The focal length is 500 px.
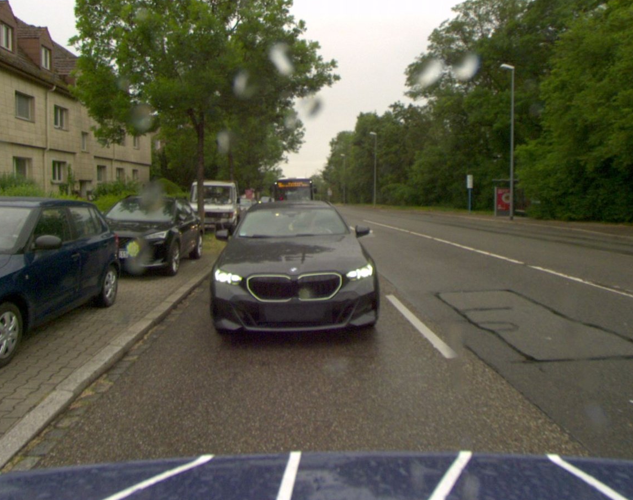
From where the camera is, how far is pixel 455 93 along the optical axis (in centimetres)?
4580

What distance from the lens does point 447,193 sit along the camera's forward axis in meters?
54.6

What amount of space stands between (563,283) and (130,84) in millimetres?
11258

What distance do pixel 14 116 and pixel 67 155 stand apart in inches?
211

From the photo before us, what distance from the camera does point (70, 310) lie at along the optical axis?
5.58 m

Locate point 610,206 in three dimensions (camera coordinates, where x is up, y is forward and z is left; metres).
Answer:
(2.47, 27.71, -15.71)

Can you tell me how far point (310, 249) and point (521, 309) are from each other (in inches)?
126

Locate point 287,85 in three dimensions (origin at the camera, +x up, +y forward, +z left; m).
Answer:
(5.08, 15.05, 0.94)

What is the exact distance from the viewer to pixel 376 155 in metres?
73.2

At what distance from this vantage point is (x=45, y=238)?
18.6ft

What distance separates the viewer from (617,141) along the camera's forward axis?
21810mm

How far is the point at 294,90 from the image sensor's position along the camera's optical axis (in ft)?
48.2

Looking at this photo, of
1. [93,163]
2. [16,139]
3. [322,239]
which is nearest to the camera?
[322,239]

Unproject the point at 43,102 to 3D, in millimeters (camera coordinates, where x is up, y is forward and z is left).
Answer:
(6584, 21342, 12204)

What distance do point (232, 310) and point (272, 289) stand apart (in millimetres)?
448

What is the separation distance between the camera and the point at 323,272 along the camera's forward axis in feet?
17.9

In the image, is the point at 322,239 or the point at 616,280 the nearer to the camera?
the point at 322,239

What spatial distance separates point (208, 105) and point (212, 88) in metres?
1.32

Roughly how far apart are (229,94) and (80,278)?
8733 millimetres

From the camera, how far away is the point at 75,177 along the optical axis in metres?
25.4

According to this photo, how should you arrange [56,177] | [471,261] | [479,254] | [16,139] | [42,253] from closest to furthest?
[42,253] < [471,261] < [479,254] < [16,139] < [56,177]

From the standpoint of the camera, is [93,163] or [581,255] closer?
[581,255]

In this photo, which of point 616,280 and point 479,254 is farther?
point 479,254
